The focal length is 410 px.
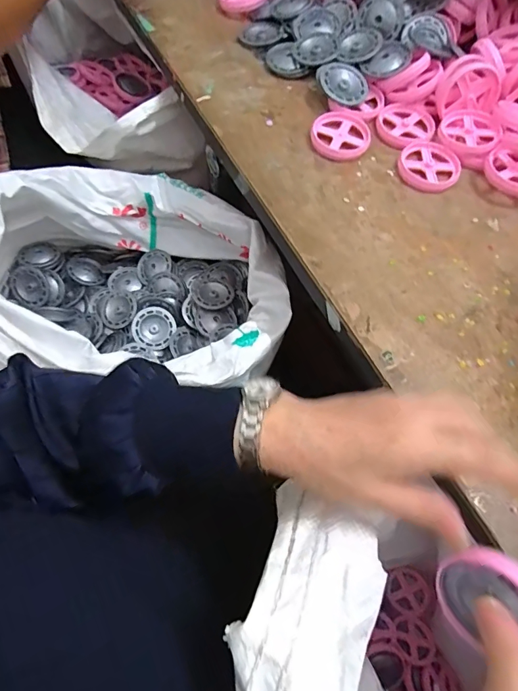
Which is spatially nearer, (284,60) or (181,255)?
(284,60)

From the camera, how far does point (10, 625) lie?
21.8 cm

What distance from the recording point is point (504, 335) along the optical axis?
36.4 centimetres

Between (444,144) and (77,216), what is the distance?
1.560 feet

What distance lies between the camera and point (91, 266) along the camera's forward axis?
67.0 centimetres

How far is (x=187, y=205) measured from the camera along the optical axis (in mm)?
556

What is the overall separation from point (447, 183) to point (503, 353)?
197mm

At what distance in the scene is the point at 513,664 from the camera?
8.38 inches

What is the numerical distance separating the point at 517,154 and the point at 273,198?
0.884 feet

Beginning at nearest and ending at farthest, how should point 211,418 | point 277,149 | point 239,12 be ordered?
1. point 211,418
2. point 277,149
3. point 239,12

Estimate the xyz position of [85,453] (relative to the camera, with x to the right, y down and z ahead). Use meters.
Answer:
(-0.119, 0.074, 0.283)

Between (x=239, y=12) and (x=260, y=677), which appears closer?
(x=260, y=677)

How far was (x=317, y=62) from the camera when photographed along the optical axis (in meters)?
0.50

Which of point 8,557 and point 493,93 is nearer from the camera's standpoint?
point 8,557

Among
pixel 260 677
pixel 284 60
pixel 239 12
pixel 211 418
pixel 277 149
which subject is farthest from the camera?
pixel 239 12

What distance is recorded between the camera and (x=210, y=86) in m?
0.50

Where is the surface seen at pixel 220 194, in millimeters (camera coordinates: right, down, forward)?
(-52, -204, 561)

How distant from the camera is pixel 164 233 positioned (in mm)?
621

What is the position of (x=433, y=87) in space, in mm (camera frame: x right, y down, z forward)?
(202, -299, 479)

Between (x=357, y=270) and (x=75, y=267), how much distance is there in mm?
461

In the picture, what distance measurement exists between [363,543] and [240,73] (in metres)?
0.54

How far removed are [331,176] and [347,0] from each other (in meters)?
0.29

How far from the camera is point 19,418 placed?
26.7 cm
